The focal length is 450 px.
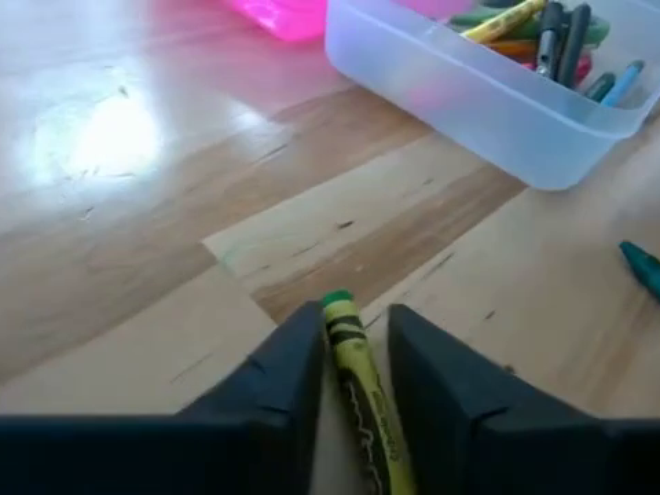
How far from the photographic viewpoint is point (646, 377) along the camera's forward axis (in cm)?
11.0

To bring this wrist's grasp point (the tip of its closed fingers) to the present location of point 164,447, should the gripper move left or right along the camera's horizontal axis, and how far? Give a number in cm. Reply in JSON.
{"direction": "left", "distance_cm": 2.0}

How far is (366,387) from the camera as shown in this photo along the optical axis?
8.8 centimetres

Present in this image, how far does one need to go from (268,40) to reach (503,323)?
15.1 centimetres

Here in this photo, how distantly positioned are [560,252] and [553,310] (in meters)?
0.023

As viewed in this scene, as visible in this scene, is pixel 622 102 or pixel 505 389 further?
pixel 622 102

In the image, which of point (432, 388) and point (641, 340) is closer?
point (432, 388)

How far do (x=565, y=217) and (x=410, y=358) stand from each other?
90mm

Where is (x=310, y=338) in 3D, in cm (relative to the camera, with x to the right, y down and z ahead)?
(-0.4, 1.7, 8.5)

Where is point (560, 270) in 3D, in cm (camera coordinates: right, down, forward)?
(6.6, 0.7, 12.9)

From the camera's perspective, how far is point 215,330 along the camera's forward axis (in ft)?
0.326

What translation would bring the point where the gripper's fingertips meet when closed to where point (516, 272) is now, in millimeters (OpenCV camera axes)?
(45, -13, 16)

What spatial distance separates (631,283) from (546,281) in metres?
0.027

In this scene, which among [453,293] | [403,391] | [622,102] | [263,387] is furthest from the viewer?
[622,102]

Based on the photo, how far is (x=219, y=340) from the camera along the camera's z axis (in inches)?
3.86

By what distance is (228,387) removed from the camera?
0.066 m

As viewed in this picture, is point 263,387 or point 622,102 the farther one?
point 622,102

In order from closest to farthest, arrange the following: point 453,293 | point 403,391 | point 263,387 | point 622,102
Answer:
point 263,387
point 403,391
point 453,293
point 622,102

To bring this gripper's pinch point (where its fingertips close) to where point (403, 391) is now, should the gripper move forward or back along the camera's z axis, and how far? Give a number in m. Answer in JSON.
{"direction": "back", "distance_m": 0.018}

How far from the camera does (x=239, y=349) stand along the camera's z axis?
97mm

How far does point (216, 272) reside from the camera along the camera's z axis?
0.360 feet

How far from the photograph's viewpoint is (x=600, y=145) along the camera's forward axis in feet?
0.471

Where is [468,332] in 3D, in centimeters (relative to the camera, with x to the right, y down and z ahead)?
(3.3, 2.0, 10.8)

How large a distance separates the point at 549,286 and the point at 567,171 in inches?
1.89

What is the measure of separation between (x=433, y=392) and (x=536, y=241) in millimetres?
81

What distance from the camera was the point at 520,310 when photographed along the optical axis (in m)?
0.117

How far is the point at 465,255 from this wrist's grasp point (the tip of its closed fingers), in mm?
40
